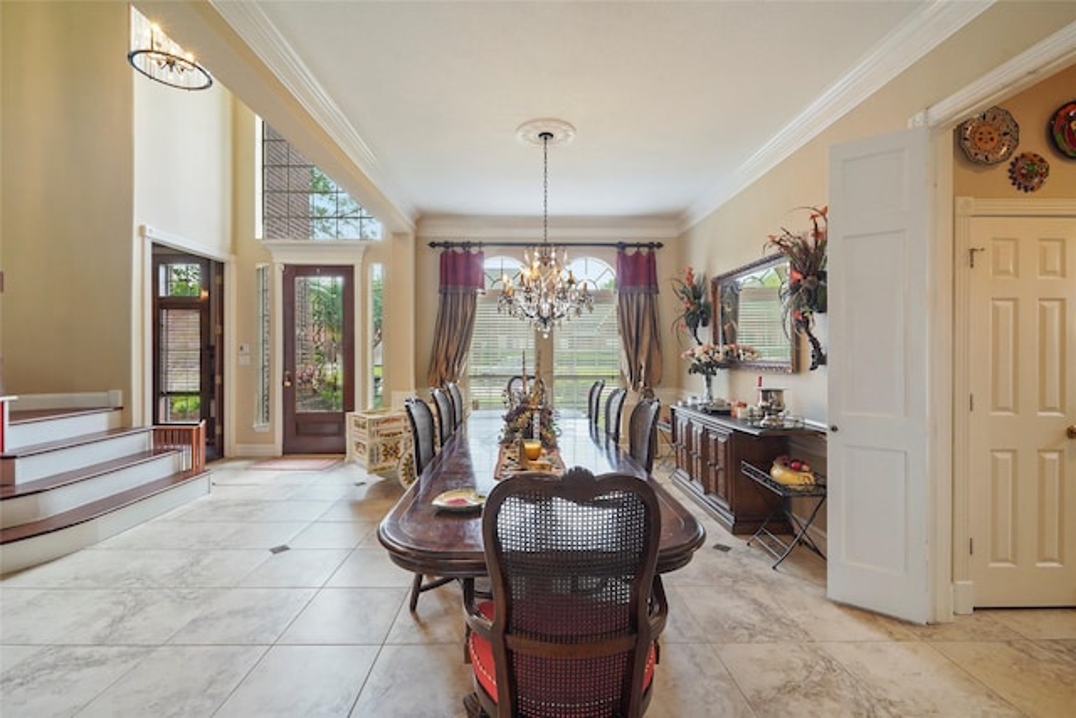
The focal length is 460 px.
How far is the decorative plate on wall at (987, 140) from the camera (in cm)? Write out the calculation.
Endpoints: (955, 136), (1019, 136)
Real span: about 32.5 cm
Apparent span = 1019 - 955 = 64 px
Depth = focal length * real span / apparent span = 460 * 32.5 / 64 = 233.6 cm
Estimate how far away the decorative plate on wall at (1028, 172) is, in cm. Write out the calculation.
Endpoints: (1007, 170), (1050, 170)
Real span: about 22.1 cm
Apparent span = 1050 - 1007 = 43 px
Depth = focal length * real span / apparent span = 460 * 22.1 / 43 = 236.4 cm
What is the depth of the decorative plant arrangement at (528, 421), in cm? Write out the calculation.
Endpoints: (501, 430), (558, 430)
Real span: about 33.3 cm
Apparent span = 558 - 501 = 57 px
Depth = focal length * real span / apparent span = 460 * 33.3 / 57 = 268.7 cm
